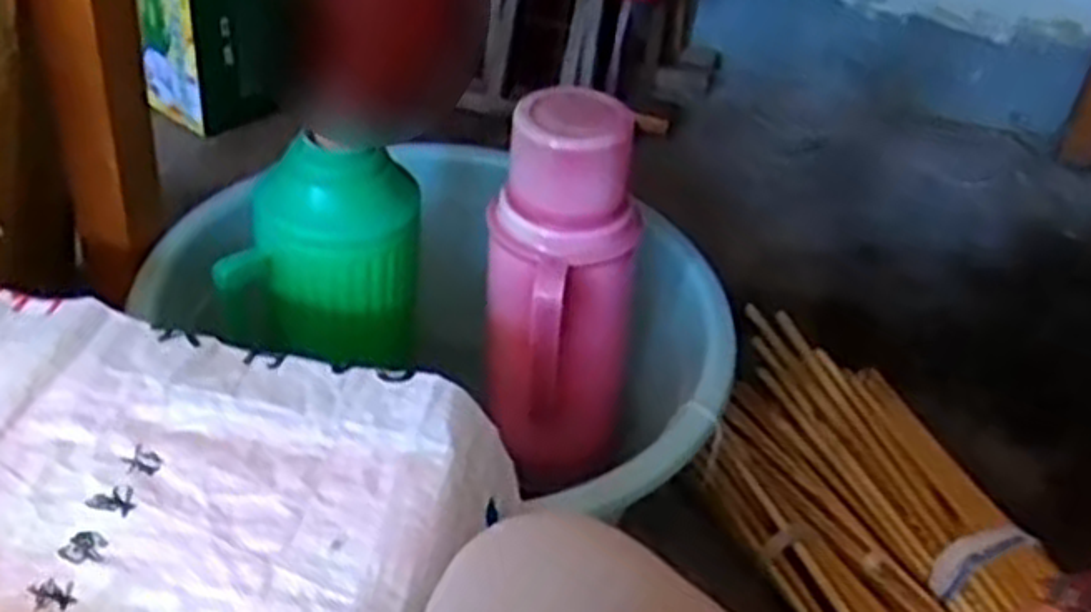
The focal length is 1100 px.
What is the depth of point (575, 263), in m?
0.829
